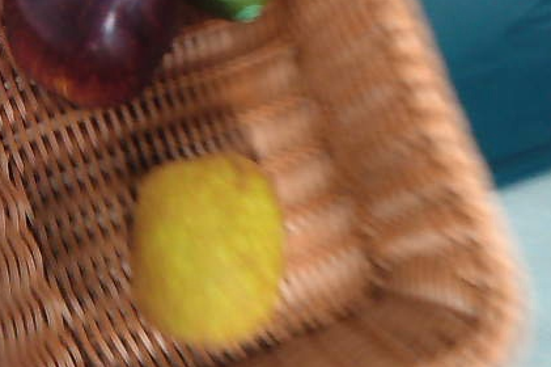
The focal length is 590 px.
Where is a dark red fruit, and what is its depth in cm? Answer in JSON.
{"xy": [90, 7], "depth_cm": 20.2}
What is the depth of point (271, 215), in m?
0.213
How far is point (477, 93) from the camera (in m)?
0.285
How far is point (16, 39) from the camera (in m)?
0.215
